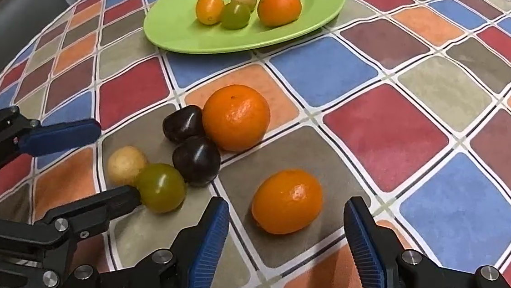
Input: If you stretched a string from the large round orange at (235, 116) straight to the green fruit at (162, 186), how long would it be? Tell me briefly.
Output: Around 2 inches, point to point.
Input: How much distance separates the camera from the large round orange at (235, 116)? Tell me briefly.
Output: I'd estimate 6 inches.
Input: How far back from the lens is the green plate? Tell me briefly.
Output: The depth is 10 inches.
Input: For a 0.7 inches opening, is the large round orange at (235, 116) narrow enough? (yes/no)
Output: No
